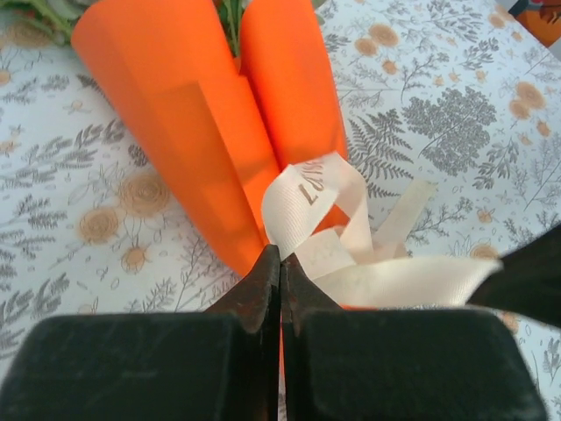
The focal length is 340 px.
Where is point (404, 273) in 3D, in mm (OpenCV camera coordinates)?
(63, 31, 171)

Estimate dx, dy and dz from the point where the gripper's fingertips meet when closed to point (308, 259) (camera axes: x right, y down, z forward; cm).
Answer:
(1.5, 0.6, 3.0)

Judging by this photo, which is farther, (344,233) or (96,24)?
(96,24)

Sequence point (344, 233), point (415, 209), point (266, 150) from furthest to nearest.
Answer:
point (415, 209) > point (266, 150) > point (344, 233)

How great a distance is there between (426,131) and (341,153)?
0.610ft

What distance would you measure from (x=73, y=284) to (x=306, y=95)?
8.42 inches

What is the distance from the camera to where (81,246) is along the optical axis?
0.253 meters

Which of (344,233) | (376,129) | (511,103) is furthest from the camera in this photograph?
(511,103)

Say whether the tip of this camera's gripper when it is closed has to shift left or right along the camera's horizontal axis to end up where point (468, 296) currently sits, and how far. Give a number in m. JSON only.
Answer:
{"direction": "right", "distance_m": 0.089}

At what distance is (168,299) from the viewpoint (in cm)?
25.3

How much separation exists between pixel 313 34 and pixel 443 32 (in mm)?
320

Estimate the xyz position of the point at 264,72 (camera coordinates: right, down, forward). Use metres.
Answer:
(-0.009, -0.098, 0.242)

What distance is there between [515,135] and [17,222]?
52.8cm

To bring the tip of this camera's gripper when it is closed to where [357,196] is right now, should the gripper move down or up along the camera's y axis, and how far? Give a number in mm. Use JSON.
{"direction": "up", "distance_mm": 28}

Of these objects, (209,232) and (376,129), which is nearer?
(209,232)

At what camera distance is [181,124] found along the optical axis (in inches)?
9.14

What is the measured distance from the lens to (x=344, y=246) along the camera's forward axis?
0.616 feet

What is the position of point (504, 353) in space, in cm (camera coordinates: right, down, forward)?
(2.1, 1.3, 3.1)

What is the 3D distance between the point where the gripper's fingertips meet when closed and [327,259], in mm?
41

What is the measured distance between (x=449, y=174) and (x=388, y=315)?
38.2cm

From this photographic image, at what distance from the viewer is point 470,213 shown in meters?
0.355

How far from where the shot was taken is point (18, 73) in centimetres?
29.6

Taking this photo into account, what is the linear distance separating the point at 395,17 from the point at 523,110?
0.209 meters

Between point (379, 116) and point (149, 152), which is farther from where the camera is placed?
point (379, 116)

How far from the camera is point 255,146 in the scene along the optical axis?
21.2 centimetres

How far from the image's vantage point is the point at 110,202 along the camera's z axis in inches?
10.67

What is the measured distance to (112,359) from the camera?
3.1 centimetres
